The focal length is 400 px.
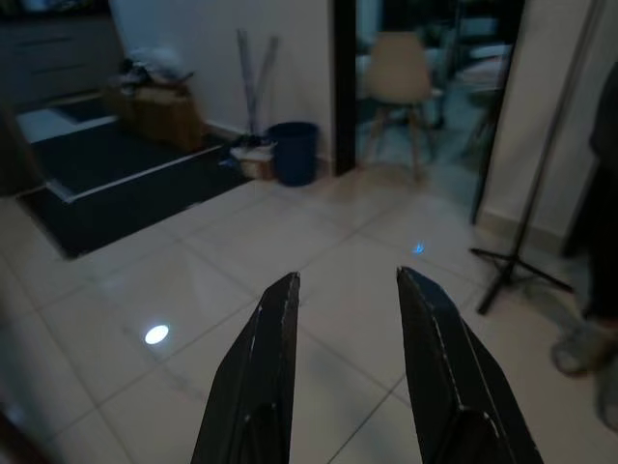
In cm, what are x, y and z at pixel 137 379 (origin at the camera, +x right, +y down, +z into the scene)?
(-47.2, 39.6, 105.7)

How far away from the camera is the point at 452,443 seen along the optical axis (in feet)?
0.233

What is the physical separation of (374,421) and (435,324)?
0.964 metres

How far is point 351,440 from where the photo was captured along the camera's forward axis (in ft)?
2.960

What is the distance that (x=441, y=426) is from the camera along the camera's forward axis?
73 mm

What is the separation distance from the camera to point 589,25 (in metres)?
1.027

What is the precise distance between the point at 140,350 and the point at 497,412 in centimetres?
123.1

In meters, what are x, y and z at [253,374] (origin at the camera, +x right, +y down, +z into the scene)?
(-0.011, 0.025, 0.070)

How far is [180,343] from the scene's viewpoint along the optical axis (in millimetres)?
1147

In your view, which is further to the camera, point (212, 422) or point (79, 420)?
point (79, 420)

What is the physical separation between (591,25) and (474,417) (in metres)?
1.323

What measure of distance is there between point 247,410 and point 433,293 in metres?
0.050

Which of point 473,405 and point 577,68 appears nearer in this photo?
point 473,405

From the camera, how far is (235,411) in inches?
2.59

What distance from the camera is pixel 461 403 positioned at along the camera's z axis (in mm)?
67

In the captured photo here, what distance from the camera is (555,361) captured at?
1.076 metres

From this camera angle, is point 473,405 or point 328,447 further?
point 328,447

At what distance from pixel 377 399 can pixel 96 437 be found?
68.3 cm

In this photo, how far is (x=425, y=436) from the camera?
84 mm

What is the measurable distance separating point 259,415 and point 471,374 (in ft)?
0.124

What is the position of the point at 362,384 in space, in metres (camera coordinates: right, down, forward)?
(0.129, 0.392, 1.015)
